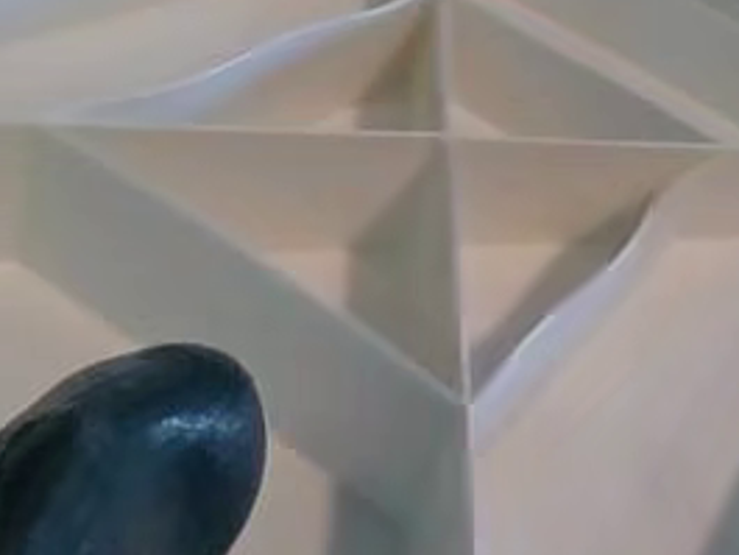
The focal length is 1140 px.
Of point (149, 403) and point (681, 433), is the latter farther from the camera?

yes

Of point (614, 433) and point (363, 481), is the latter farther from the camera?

no

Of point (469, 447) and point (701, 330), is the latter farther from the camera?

yes

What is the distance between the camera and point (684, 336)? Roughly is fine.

approximately 215 millimeters

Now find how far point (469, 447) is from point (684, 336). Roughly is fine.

approximately 68 millimeters

